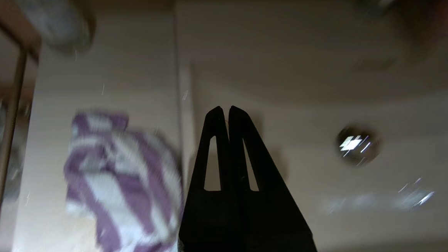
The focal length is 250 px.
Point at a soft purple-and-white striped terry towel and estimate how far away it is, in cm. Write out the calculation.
Position in the image: (121, 172)
Endpoints: (67, 182), (181, 182)
Size in pixels = 181 - 67 = 114 px
Physical size: about 12.3 cm
Distance = focal length * physical size / size in pixels = 250 * 12.3 / 114 = 27.0 cm
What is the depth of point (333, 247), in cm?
38.1
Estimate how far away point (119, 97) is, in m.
0.399
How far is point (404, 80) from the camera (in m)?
0.429
